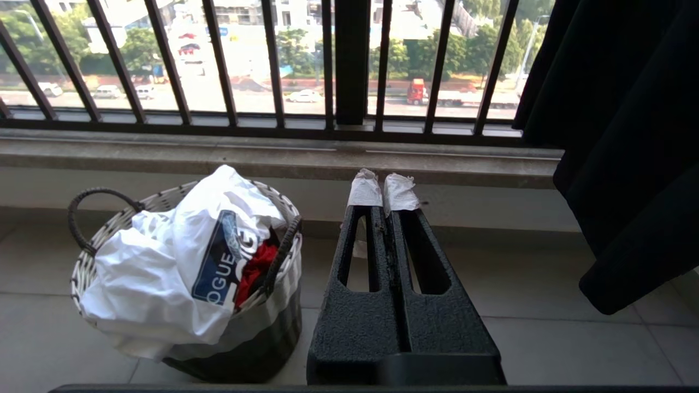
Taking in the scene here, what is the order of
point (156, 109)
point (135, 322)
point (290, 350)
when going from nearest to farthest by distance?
1. point (135, 322)
2. point (290, 350)
3. point (156, 109)

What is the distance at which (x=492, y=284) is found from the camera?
0.951 meters

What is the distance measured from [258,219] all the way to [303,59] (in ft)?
1.484

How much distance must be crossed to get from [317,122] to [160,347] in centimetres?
64.0

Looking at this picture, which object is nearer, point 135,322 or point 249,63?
point 135,322

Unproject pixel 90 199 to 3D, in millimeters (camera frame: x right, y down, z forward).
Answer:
(-759, 3, 1029)

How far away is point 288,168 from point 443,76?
1.437 feet

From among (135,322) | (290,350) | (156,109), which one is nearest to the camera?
(135,322)

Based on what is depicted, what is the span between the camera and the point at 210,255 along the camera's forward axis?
486 mm

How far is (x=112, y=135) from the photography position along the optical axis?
966mm

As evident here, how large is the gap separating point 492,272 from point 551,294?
15.4 centimetres

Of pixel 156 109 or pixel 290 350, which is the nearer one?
pixel 290 350

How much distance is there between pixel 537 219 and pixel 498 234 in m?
0.109

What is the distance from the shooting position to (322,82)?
90.6 centimetres

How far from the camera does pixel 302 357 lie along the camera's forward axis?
2.690ft

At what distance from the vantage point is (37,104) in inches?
36.33

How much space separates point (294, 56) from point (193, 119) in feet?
1.062

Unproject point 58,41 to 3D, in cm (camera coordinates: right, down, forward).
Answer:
(-67.9, -36.3, 81.8)

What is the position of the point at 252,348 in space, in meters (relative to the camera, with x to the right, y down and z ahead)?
(-0.176, 0.265, 0.630)

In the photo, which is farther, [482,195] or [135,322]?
[482,195]

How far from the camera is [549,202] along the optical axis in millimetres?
942

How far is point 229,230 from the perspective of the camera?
510 mm

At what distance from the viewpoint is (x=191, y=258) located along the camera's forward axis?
0.487 metres
